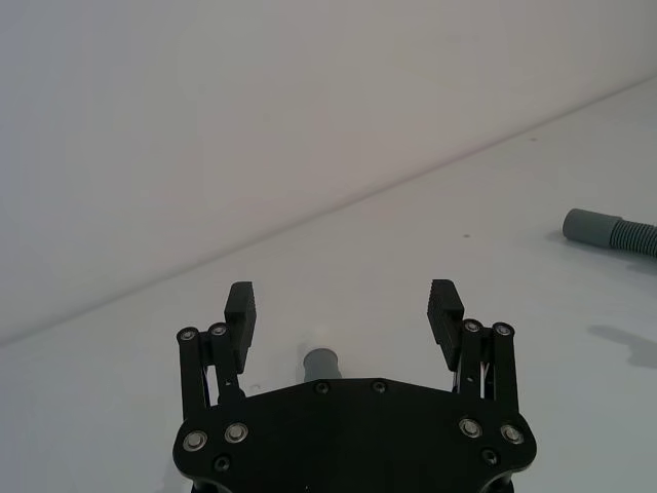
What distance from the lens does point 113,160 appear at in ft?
1.262

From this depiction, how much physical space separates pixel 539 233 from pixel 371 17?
30.1cm

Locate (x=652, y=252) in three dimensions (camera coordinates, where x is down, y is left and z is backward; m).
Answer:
(0.004, -0.260, -0.321)

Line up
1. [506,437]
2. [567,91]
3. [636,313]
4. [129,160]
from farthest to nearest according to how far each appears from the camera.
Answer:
[567,91]
[129,160]
[636,313]
[506,437]

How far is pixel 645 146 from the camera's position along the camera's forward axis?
0.501m

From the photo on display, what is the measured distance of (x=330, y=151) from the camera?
1.655ft

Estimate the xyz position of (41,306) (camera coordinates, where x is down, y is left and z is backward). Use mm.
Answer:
(62, 299, -418)

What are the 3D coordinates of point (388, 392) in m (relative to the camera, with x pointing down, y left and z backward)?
(0.040, -0.017, -0.111)

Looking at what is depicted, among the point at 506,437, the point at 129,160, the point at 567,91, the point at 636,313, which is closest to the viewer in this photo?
the point at 506,437

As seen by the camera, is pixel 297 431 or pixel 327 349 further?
pixel 327 349

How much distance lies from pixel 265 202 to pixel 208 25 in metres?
0.195

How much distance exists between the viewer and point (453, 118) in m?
0.574

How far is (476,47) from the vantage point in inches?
21.08

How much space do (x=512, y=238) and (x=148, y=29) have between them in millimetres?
387

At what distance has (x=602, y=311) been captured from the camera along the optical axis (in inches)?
11.55

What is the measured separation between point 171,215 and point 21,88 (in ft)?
0.548

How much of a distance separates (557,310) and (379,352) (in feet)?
0.455

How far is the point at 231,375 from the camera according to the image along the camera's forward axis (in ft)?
0.425

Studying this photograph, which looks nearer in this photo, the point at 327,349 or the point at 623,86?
the point at 327,349

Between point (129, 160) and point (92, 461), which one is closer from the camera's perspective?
point (92, 461)

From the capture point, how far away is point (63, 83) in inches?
13.32

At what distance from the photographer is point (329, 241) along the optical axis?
1.513 ft

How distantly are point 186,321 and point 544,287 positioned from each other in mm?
331
